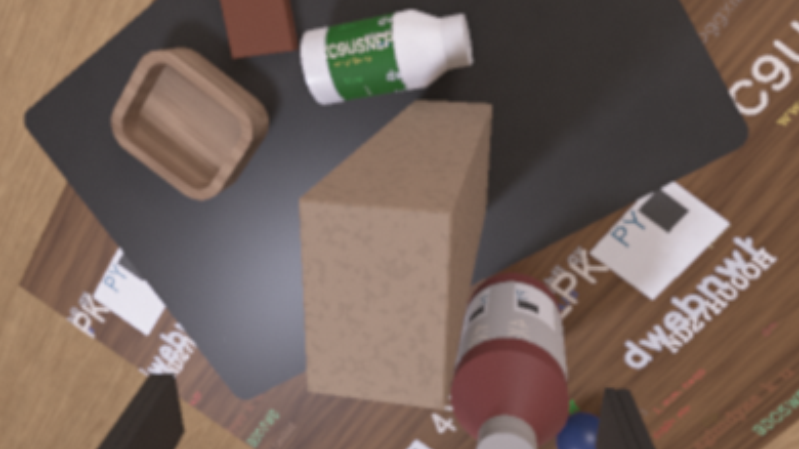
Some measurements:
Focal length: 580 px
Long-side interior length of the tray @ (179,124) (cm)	8
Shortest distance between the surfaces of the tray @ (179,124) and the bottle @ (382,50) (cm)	5
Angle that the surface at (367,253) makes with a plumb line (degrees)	90
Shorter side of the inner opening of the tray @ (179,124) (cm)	7
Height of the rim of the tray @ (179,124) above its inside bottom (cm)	2
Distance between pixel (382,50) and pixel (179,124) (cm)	17
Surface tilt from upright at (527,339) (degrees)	0
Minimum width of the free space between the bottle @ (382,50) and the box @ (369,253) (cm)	1
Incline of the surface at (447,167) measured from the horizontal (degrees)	90
